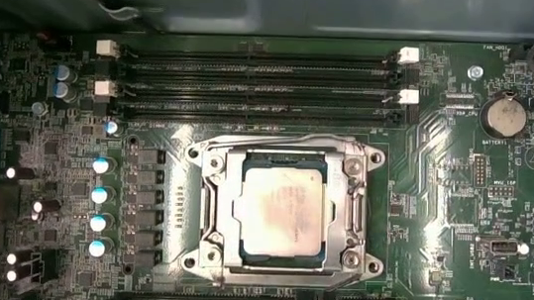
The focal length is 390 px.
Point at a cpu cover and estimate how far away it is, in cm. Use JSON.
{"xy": [346, 205], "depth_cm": 19.5}
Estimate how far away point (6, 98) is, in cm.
20.1
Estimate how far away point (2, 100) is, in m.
0.198
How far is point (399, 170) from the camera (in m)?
0.203
